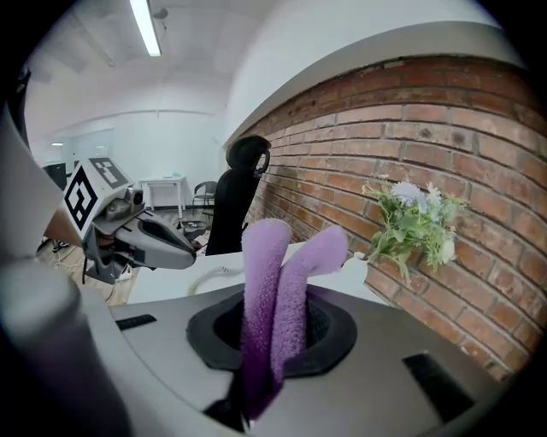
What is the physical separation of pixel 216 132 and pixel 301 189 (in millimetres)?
2867

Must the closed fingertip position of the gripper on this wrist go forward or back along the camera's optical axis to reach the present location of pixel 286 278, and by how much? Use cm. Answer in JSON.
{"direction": "back", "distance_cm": 3.6}

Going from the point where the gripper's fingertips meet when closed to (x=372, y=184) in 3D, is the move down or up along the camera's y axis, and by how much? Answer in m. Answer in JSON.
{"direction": "up", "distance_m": 0.147}

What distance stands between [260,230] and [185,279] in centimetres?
30.0

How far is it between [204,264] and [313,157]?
0.56 meters

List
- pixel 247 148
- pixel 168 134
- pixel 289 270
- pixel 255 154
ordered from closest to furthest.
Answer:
pixel 289 270 < pixel 247 148 < pixel 255 154 < pixel 168 134

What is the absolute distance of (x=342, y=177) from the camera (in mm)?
401

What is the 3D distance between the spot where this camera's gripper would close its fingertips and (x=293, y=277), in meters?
0.04

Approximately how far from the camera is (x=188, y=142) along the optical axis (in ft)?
7.22

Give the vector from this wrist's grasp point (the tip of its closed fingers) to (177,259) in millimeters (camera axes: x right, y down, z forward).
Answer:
(-114, -1, 28)

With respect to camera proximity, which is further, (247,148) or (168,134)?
(168,134)

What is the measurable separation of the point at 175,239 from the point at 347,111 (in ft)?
1.97

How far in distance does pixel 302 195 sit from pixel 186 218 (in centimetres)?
233.6

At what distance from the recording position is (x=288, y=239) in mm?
102

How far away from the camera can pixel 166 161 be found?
2.10m

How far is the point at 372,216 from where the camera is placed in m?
0.32

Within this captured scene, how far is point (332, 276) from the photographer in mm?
357

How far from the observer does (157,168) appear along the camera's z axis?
2052mm

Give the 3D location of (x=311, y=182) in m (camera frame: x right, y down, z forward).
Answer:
(0.158, -0.150, 0.529)

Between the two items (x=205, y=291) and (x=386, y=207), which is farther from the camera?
(x=205, y=291)

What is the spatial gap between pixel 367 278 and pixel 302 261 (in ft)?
1.30

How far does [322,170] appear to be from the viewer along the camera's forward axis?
47.4 centimetres

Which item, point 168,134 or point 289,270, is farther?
point 168,134

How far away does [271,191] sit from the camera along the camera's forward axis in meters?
0.85

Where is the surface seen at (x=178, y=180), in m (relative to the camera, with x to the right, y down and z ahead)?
(-1.749, -0.668, 1.975)

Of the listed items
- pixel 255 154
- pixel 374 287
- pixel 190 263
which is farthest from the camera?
pixel 255 154

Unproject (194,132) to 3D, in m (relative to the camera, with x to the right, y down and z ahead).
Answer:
(-1.701, -1.799, 2.187)
